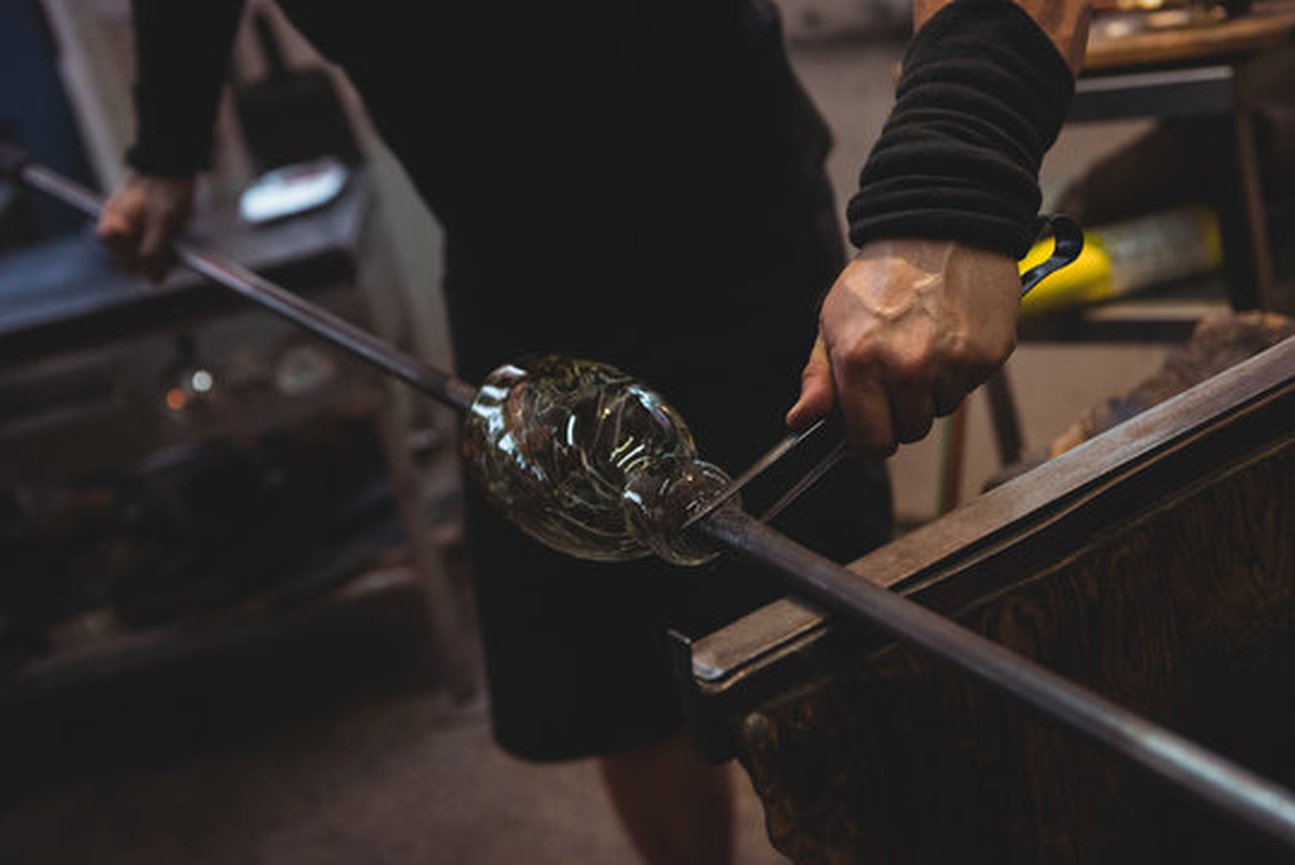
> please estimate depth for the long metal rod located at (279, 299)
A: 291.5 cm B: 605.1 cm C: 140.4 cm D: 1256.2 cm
C
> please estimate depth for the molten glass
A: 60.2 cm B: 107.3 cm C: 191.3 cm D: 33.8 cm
B
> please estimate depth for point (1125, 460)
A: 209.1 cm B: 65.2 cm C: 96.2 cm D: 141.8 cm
C
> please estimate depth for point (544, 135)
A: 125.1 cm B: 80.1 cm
A
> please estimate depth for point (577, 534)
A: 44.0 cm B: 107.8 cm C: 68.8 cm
B
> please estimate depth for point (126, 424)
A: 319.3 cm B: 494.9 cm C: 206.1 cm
C
